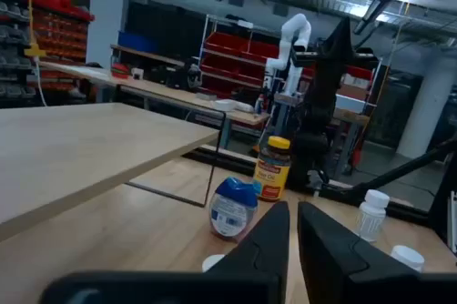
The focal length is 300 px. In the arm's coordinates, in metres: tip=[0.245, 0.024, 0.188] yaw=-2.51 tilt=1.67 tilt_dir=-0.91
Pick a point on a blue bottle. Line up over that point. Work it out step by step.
Blue bottle: pixel (231, 207)
Spot straight below the gripper: below the picture
Gap right in the picture ~ -0.034 m
Gap up in the picture ~ 0.307 m
Picture right, in the arm's axes = (cos(yaw), sin(yaw)) = (cos(-2.51), sin(-2.51)) = (-0.807, -0.590)
Picture up, in the arm's axes = (-sin(yaw), cos(yaw)) = (0.590, -0.807)
Move = gap right * picture right + gap up * picture up = -0.034 * (-0.807, -0.590) + 0.307 * (0.590, -0.807) = (0.209, -0.228) m
Target = tip + move = (0.245, 0.024) + (0.209, -0.228) = (0.454, -0.204) m
Distance to move = sqrt(0.209**2 + (-0.228)**2) = 0.309 m
Lined up already (within 0.02 m)? 0.309 >= 0.02, so no
